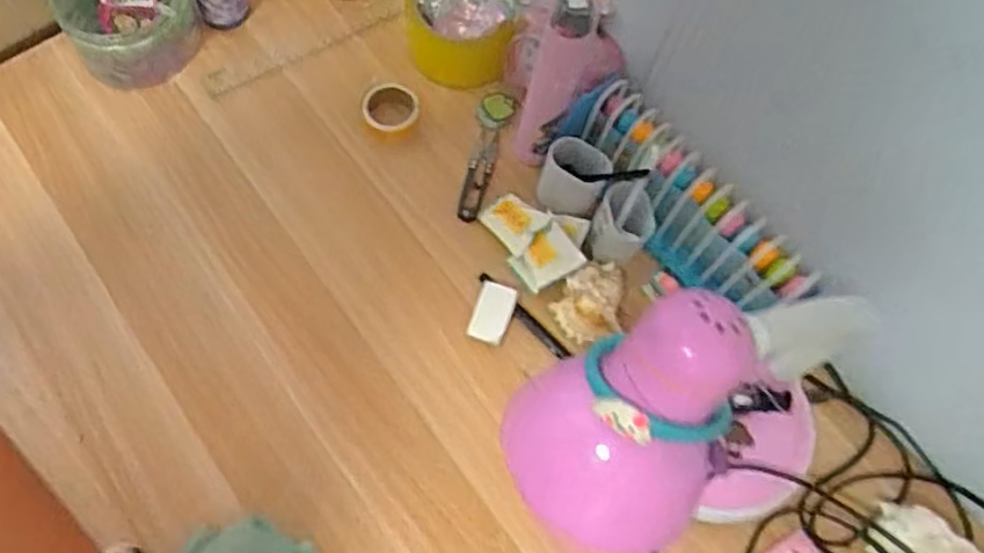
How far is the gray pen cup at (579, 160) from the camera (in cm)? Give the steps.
Opposite edges: (585, 141), (557, 214)
Actual size ≈ 6.5 cm
Size in pixels = √((585 - 557)² + (214 - 141)²) = 78 px
Focal length ≈ 750 px
Depth = focal length × actual size / size in pixels = 750 × 6.5 / 78 = 62.5 cm
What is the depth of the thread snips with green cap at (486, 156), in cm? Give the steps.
Opposite edges: (504, 91), (458, 218)
Actual size ≈ 12.0 cm
Size in pixels = √((504 - 458)² + (218 - 91)²) = 135 px
Depth = focal length × actual size / size in pixels = 750 × 12.0 / 135 = 66.7 cm
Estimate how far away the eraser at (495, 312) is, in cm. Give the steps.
Opposite edges: (501, 283), (482, 342)
Actual size ≈ 5.0 cm
Size in pixels = √((501 - 482)² + (342 - 283)²) = 62 px
Depth = focal length × actual size / size in pixels = 750 × 5.0 / 62 = 60.5 cm
